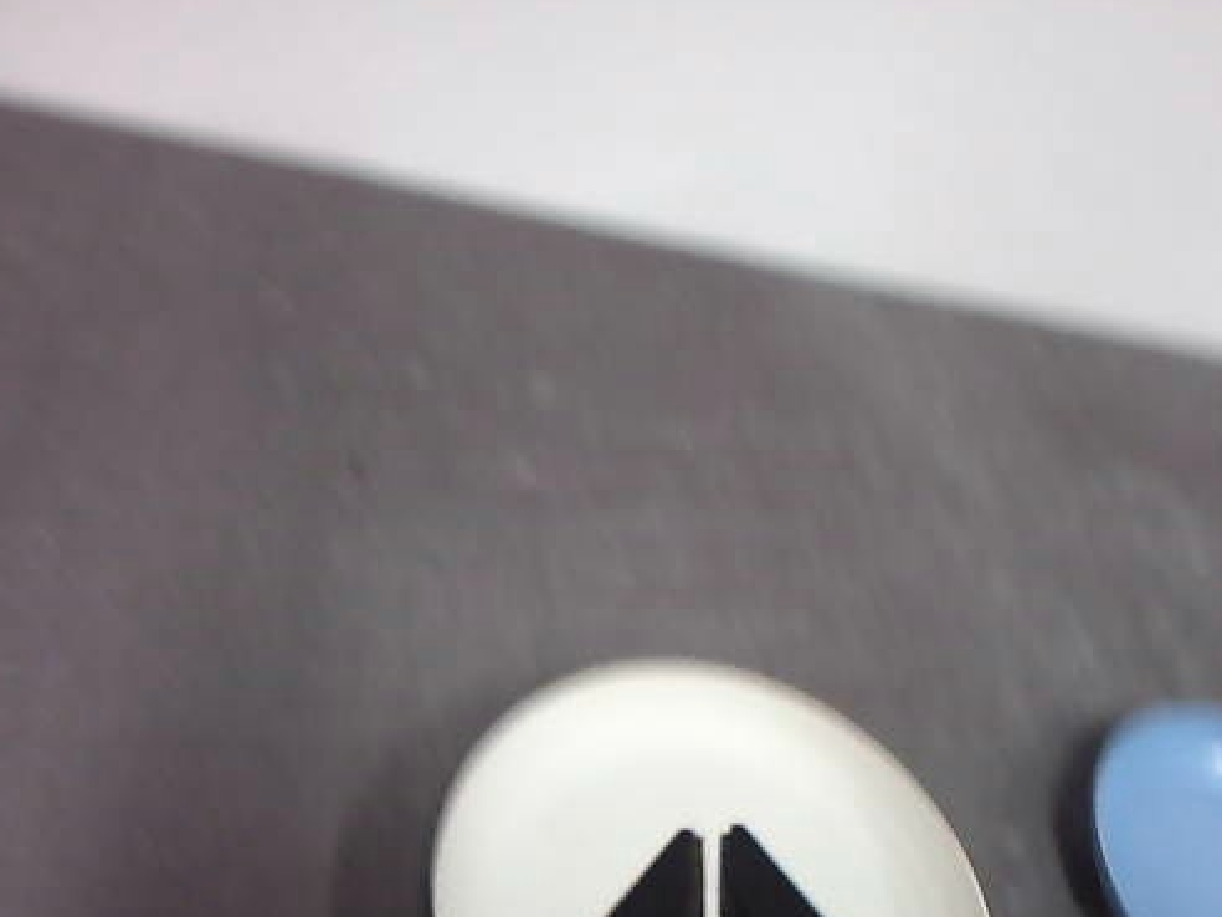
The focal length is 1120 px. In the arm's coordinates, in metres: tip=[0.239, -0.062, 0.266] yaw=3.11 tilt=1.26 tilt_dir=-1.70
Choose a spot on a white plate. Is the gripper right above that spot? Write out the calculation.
White plate: at (619, 813)
Where the gripper would land: below the image
Gap right in the image ≈ 0.035 m
Gap up in the image ≈ 0.197 m
Image right, in the arm's axes = (cos(yaw), sin(yaw)) = (cos(3.11), sin(3.11)) = (-1.000, 0.032)
Image up, in the arm's axes = (-sin(yaw), cos(yaw)) = (-0.032, -1.000)
Move = gap right × image right + gap up × image up = 0.035 × (-1.000, 0.032) + 0.197 × (-0.032, -1.000) = (-0.041, -0.196) m
New position = tip + move = (0.239, -0.062) + (-0.041, -0.196) = (0.198, -0.258) m
Length of the move = √((-0.041)² + (-0.196)²) = 0.200 m
Lined up (within 0.02 m)? 0.200 ≥ 0.02, so no
